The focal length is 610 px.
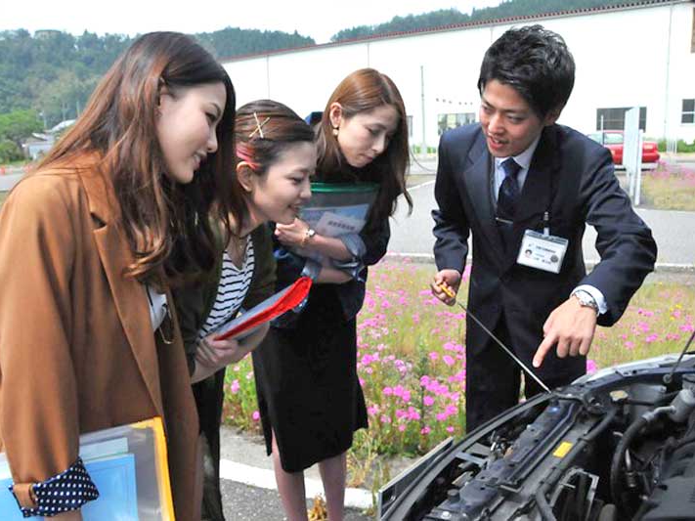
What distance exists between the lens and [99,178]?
1249 millimetres

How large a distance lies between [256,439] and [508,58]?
8.41 feet

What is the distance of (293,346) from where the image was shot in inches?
88.4

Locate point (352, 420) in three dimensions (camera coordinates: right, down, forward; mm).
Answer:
(19, 646, 2440)

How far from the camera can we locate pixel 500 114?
6.69ft

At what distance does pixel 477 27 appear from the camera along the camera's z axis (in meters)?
33.8

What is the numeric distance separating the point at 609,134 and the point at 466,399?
19.9m

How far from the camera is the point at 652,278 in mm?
6009

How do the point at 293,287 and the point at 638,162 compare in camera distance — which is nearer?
the point at 293,287

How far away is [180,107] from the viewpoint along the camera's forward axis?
1.33 meters

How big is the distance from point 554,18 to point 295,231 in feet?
105

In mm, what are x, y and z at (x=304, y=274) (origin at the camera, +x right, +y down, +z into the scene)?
(-155, 49, 2176)

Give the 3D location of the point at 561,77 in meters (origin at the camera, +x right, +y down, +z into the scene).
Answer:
(0.70, -0.60, 1.99)

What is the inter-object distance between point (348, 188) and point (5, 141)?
95.4ft

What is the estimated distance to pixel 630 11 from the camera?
27.5 meters

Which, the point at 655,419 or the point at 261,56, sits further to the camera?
the point at 261,56

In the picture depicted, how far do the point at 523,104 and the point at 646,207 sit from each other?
10230mm

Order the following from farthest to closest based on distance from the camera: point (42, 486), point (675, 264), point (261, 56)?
point (261, 56), point (675, 264), point (42, 486)

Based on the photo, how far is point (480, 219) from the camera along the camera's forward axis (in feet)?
7.48

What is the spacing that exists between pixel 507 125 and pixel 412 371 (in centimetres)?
214

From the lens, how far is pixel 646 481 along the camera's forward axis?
5.06 ft

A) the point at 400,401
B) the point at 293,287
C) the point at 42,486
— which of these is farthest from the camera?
the point at 400,401

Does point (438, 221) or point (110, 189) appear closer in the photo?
point (110, 189)
